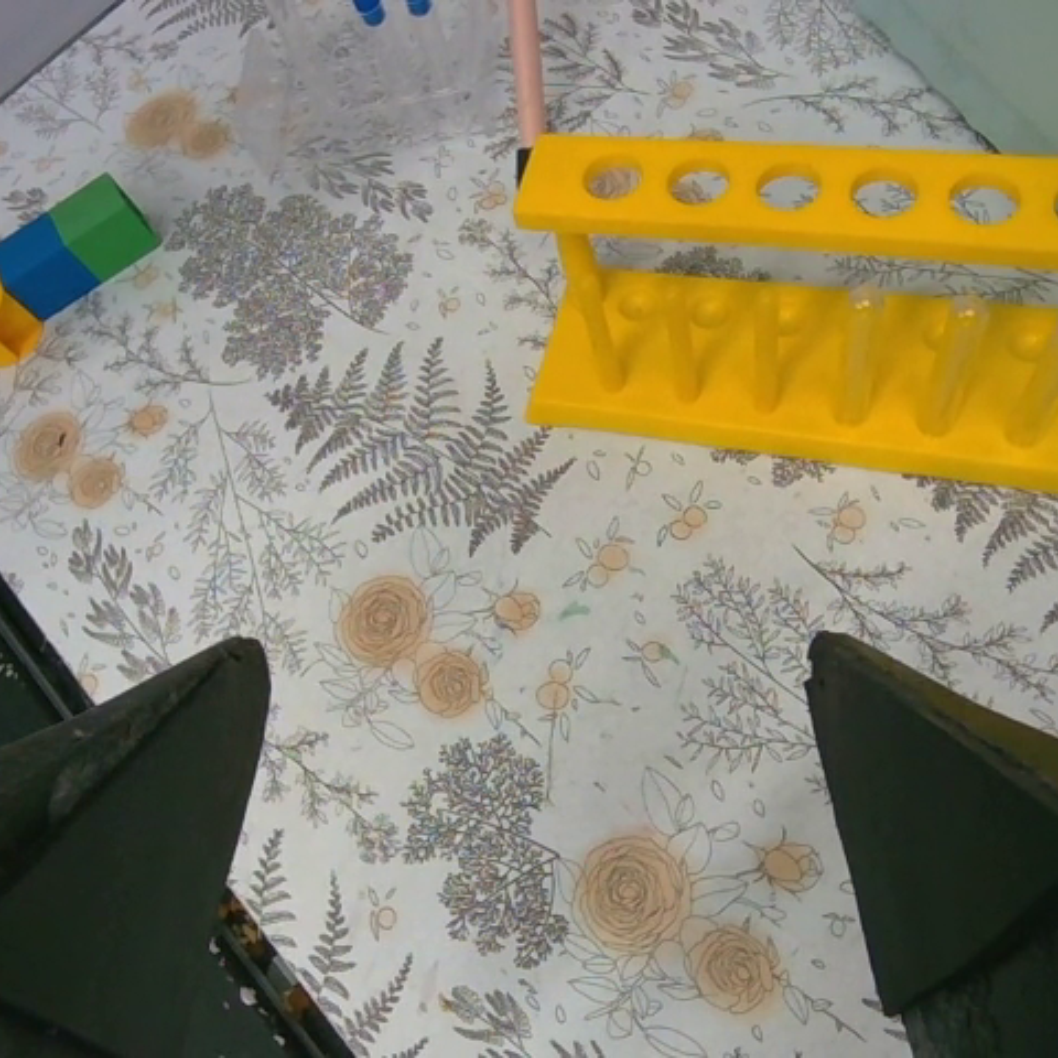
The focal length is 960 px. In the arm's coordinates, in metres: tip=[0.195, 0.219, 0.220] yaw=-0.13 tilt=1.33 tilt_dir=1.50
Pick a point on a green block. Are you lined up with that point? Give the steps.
Green block: pixel (100, 221)
Spot straight below the gripper: (677, 843)
Offset right in the picture ≈ -0.274 m
Offset up in the picture ≈ 0.311 m
Picture right, in the arm's axes = (cos(yaw), sin(yaw)) = (cos(-0.13), sin(-0.13)) = (0.992, -0.130)
Picture up, in the arm's axes = (-sin(yaw), cos(yaw)) = (0.130, 0.992)
Move = offset right * picture right + offset up * picture up = -0.274 * (0.992, -0.130) + 0.311 * (0.130, 0.992) = (-0.231, 0.344) m
Goal = tip + move = (0.195, 0.219) + (-0.231, 0.344) = (-0.036, 0.563) m
Distance to move = sqrt((-0.231)^2 + 0.344^2) = 0.414 m
Lined up (within 0.02 m)? 0.414 >= 0.02, so no
